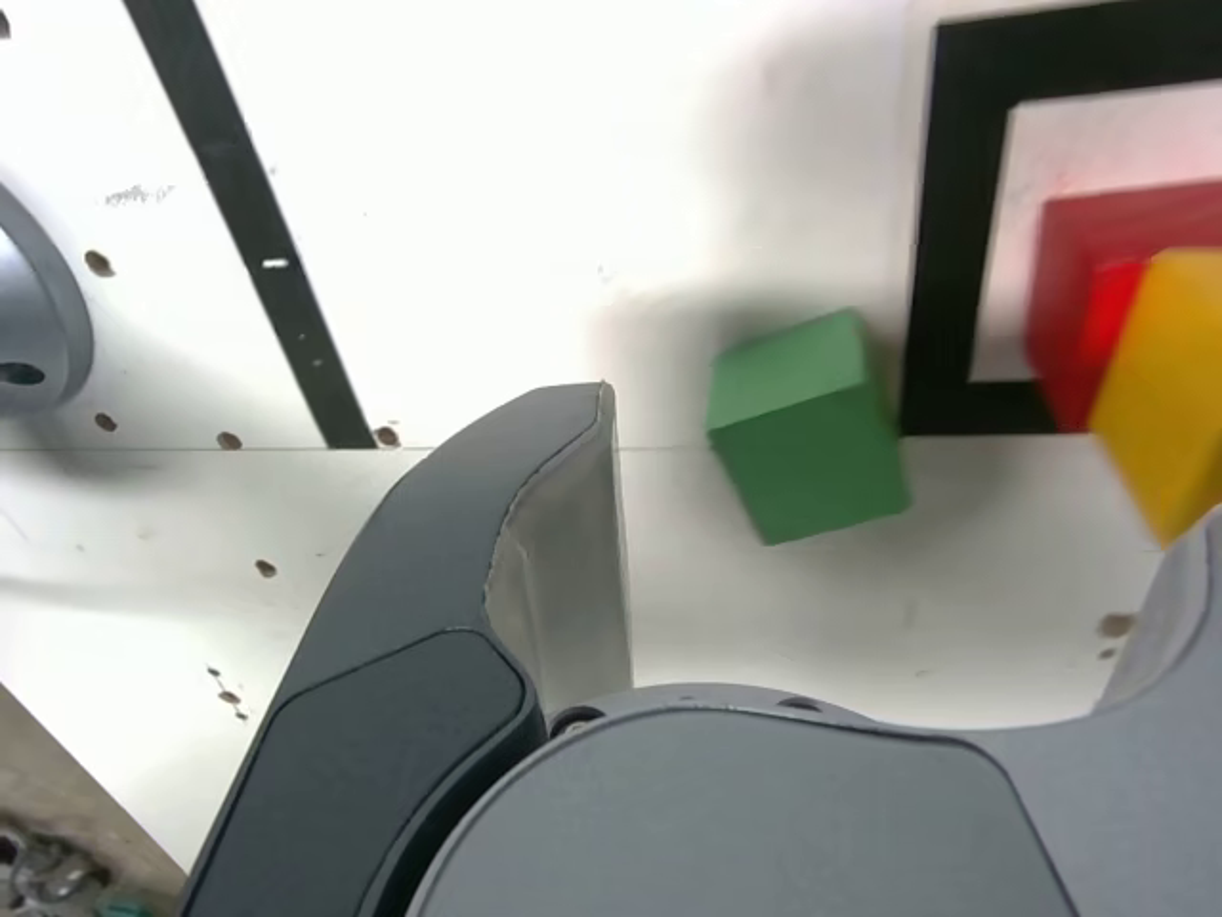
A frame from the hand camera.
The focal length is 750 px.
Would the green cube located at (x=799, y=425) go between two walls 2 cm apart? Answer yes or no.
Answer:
No.
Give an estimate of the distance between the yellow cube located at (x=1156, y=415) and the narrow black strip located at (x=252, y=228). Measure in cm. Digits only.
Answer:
22.7
